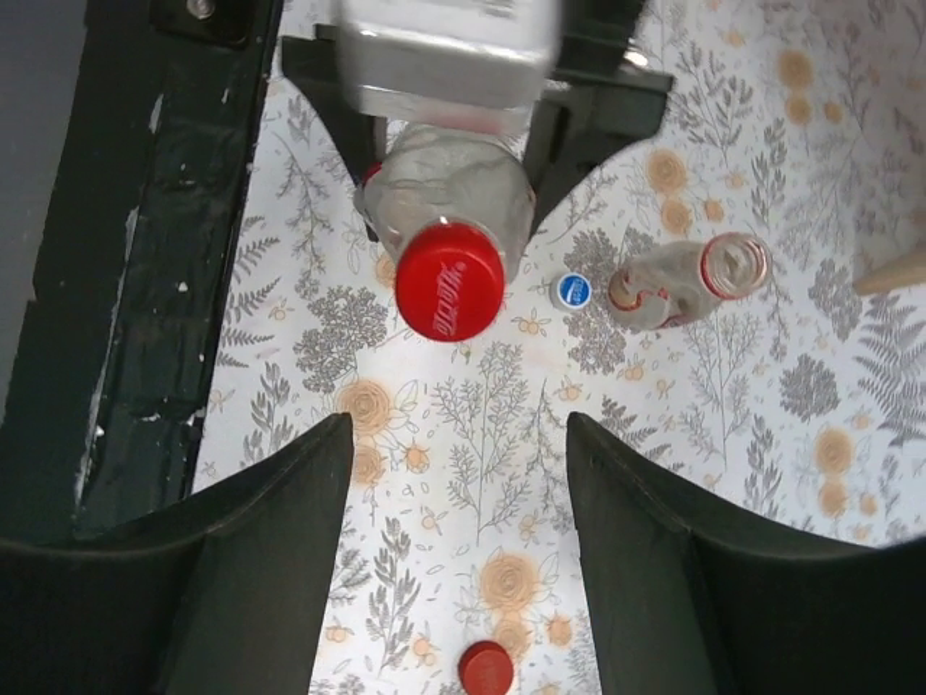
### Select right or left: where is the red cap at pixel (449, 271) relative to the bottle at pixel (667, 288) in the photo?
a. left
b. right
a.

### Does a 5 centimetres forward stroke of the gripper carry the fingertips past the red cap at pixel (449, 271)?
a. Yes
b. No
a.

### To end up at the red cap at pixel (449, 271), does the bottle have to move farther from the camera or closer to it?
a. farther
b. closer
b.

